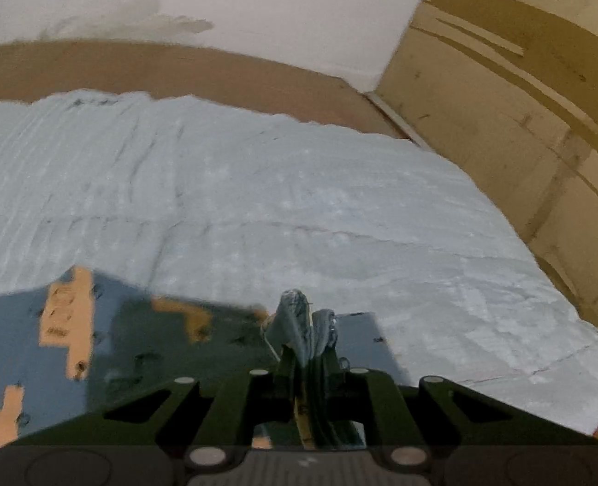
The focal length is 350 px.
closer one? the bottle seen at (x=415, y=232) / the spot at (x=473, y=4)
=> I don't see any bottle in this image.
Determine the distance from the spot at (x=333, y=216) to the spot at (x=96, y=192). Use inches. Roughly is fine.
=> About 11 inches, straight-line.
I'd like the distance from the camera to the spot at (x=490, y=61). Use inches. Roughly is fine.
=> I'd estimate 31 inches.
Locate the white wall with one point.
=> (x=214, y=6)
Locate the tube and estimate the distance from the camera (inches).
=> I can't answer that: there isn't a tube in the photo.
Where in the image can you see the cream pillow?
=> This photo doesn't show any cream pillow.
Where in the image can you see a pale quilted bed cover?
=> (x=259, y=195)
